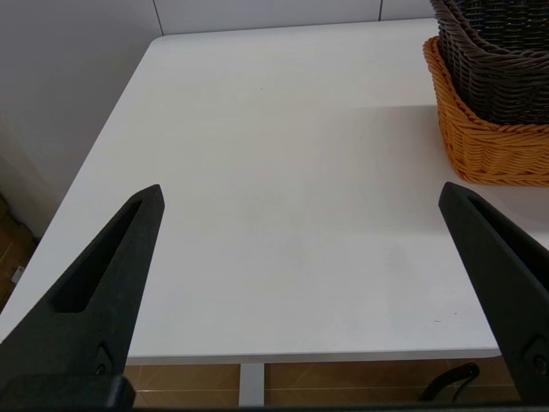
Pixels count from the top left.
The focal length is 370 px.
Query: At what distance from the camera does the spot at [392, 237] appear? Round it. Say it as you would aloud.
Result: thirty-four centimetres
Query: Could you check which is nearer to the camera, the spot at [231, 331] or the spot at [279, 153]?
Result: the spot at [231, 331]
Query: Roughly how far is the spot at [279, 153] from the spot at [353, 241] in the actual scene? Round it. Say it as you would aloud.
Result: fifteen centimetres
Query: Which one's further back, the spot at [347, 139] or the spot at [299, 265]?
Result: the spot at [347, 139]
